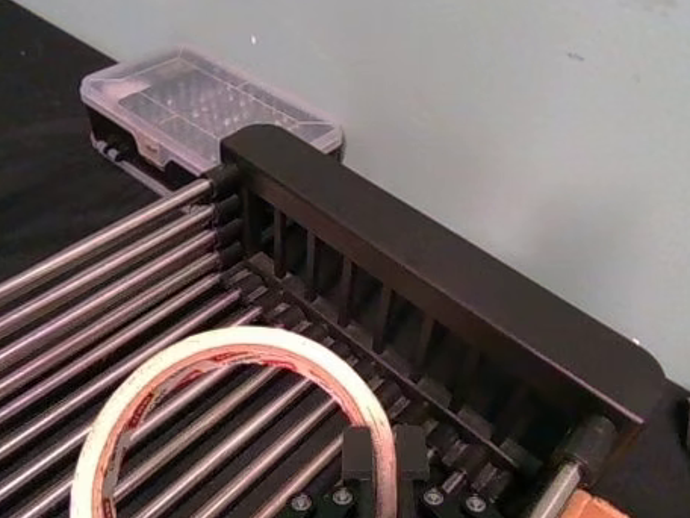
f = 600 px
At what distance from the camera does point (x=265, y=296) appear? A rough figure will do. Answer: Approx. 0.31 metres.
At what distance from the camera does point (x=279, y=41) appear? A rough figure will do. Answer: Approx. 0.38 metres.
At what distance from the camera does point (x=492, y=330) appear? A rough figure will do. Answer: Approx. 0.22 metres.
